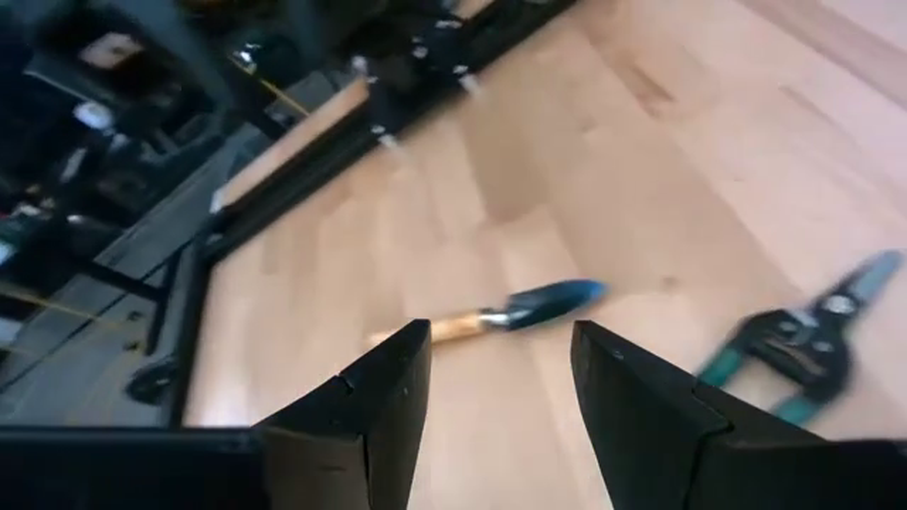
### Under 300 mm from my fingertips to the pruning shears at (801, 342)?
A: No
B: Yes
B: Yes

